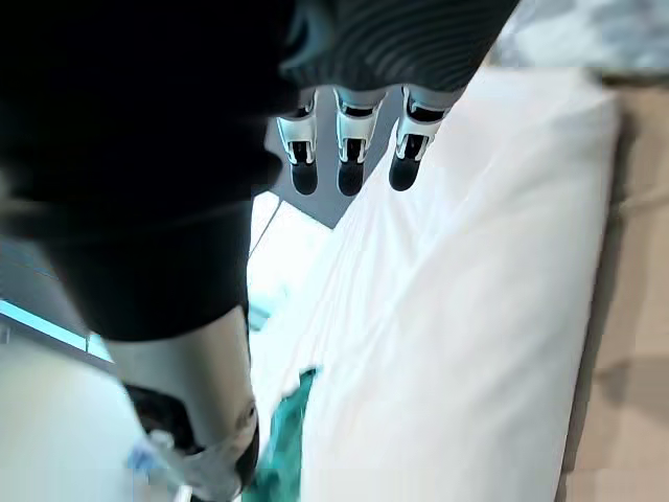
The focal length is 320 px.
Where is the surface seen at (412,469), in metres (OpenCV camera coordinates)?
(0.053, 0.127, 0.195)

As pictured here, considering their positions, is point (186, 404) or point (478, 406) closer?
point (186, 404)

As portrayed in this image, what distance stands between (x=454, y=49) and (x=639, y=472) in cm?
18.2

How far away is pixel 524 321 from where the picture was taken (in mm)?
183

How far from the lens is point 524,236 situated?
0.208 m

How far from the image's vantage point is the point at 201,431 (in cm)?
8.3

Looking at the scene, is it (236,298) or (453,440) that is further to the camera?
(453,440)

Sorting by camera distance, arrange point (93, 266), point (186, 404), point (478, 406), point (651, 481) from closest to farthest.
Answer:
point (93, 266) < point (186, 404) < point (651, 481) < point (478, 406)

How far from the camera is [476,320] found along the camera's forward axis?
205 mm

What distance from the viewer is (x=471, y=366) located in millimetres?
192

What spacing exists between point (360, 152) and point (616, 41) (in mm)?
226

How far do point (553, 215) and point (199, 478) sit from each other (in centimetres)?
23.3

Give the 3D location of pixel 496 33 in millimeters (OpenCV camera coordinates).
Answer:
(40, -53, 73)

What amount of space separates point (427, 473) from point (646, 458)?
0.340 ft

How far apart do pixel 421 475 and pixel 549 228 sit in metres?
0.171

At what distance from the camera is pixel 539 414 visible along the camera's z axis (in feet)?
0.539

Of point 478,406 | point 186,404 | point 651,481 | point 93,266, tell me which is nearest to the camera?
point 93,266

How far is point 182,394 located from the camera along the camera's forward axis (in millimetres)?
75

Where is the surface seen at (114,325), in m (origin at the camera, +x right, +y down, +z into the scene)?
(-0.043, 0.013, 0.064)

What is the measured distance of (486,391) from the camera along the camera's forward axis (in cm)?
17.9

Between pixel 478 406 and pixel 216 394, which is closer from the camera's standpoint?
pixel 216 394

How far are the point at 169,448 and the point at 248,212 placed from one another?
67 millimetres

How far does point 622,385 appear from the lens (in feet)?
0.486
